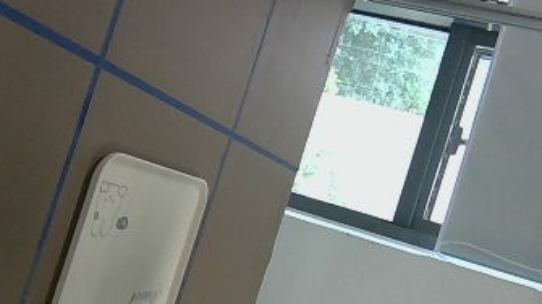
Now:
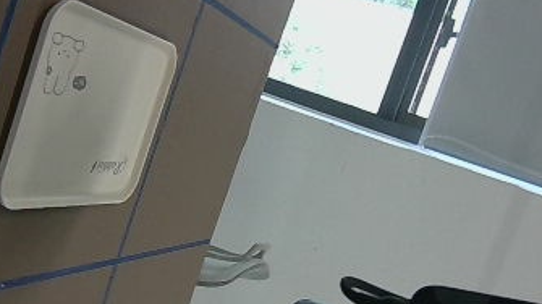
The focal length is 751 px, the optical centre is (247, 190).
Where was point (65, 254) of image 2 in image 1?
out of view
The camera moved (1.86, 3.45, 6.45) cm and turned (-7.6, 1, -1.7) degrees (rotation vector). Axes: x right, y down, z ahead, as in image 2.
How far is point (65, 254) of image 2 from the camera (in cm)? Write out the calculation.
Match in image 1: out of view, so can't triangulate
Depth ≈ 93.6 cm
